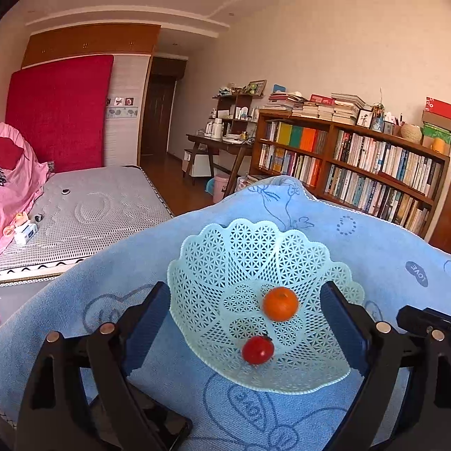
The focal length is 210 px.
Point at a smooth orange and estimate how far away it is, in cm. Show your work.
Location: (279, 304)
Edge pixels: (267, 317), (293, 291)
Apparent size = √((293 - 267)² + (317 - 291)²) = 37 px
Actual size ≈ 3.8 cm
Distance from the camera = focal length · actual size / apparent size = 210 · 3.8 / 37 = 21.6 cm
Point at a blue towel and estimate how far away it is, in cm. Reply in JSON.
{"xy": [398, 270], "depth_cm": 34.1}
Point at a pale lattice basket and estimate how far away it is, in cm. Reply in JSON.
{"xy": [223, 273], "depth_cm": 25.4}
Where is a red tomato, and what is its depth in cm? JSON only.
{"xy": [258, 349], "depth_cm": 16.5}
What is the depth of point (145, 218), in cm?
110.5
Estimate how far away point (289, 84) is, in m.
1.73
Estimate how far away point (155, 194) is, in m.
1.46
